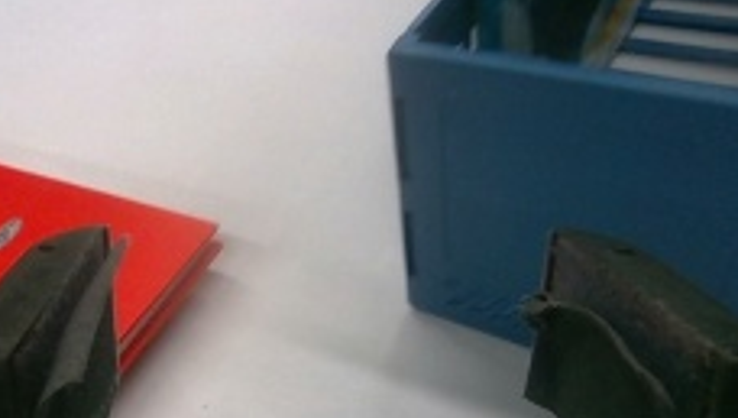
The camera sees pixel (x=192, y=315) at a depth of 0.224 metres.
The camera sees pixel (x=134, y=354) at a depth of 0.201 metres.
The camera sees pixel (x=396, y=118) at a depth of 0.167 metres.
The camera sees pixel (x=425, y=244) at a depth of 0.194 metres.
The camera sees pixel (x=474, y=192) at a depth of 0.173 metres.
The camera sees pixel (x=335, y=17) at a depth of 0.357 metres.
